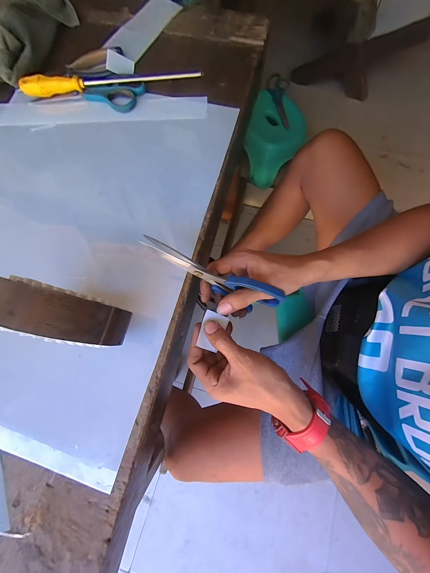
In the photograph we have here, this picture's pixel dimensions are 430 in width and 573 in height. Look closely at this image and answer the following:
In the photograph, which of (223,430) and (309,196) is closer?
(223,430)

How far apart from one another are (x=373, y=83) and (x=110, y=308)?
1.360 metres

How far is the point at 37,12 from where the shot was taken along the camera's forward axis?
409 millimetres

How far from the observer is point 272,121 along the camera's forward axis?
79.3cm

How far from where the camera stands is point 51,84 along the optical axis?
0.371 metres

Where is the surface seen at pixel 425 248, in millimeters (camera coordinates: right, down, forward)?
(280, -51, 293)

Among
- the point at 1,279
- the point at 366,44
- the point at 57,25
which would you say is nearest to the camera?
the point at 1,279

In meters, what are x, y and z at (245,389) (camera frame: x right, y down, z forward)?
(0.034, 0.114, 0.242)

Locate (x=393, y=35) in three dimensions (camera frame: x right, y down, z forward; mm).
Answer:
(629, -883, 774)

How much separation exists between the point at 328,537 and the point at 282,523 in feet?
0.474

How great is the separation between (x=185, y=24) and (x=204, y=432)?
78.1 centimetres

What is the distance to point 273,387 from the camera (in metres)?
0.236

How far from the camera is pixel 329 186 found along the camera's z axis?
463mm

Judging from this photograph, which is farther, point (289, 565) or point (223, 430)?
point (289, 565)

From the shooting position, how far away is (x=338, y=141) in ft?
1.391

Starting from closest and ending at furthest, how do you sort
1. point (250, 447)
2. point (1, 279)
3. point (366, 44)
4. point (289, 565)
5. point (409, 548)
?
point (1, 279)
point (409, 548)
point (250, 447)
point (289, 565)
point (366, 44)

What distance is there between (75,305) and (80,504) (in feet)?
0.748

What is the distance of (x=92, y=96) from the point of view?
0.379 metres

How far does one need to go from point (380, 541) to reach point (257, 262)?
12.42 inches

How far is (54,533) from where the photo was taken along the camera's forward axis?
23.1 cm

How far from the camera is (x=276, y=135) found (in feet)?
2.497

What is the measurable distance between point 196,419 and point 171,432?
0.057 metres
